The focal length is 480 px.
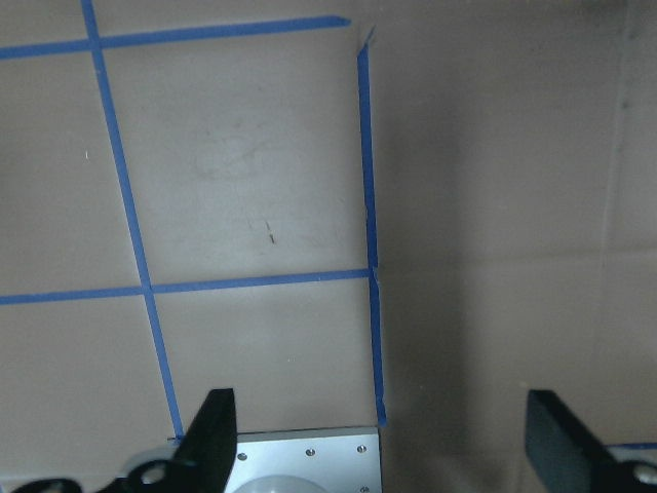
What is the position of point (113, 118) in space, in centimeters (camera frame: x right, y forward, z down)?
(-20.9, 45.6, -12.4)

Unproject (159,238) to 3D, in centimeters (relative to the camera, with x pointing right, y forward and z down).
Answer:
(-17.7, 49.0, -1.0)

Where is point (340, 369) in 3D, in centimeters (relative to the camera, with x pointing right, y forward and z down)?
(1.0, 53.3, 13.5)

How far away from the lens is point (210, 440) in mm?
121

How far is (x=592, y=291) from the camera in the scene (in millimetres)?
506

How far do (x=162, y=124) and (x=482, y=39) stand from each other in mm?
310

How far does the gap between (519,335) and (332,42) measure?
36.0cm

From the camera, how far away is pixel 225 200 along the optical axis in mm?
478

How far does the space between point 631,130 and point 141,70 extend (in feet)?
1.54

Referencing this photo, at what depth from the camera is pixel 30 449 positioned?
1.841 ft

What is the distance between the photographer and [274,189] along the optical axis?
0.47 m

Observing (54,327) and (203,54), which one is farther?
(54,327)

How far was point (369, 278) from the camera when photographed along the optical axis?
50.2 centimetres

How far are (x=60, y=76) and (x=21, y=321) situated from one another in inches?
10.41

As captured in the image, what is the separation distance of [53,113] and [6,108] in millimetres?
45

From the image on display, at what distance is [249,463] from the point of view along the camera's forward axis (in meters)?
0.56

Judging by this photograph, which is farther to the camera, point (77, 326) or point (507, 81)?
point (77, 326)

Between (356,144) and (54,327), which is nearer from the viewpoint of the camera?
(356,144)

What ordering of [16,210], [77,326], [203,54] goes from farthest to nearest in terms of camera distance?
1. [77,326]
2. [16,210]
3. [203,54]

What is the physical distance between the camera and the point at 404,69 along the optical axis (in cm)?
44.2

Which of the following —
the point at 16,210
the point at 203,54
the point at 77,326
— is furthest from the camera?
the point at 77,326

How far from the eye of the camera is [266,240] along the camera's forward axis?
0.49 metres

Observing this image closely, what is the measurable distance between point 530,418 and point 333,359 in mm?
397
